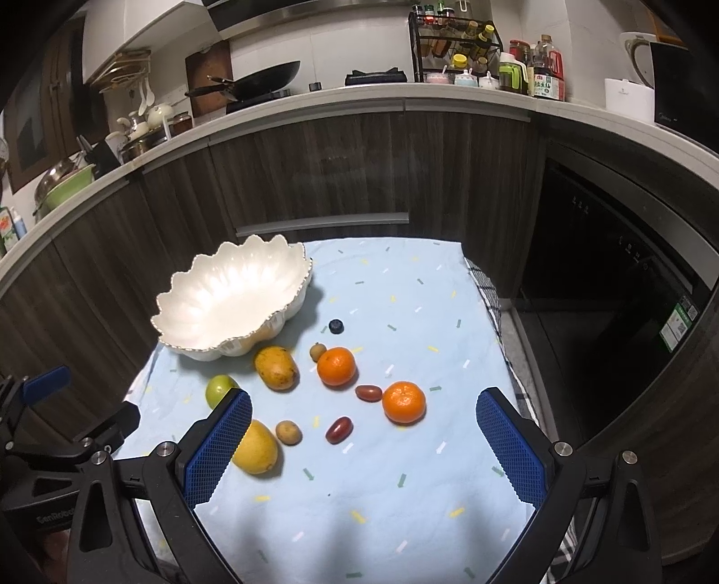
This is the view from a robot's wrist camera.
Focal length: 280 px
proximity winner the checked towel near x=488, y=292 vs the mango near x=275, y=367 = mango
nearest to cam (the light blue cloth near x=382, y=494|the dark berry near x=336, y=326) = light blue cloth
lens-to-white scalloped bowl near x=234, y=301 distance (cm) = 46.4
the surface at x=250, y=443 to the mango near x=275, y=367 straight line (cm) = 10.6
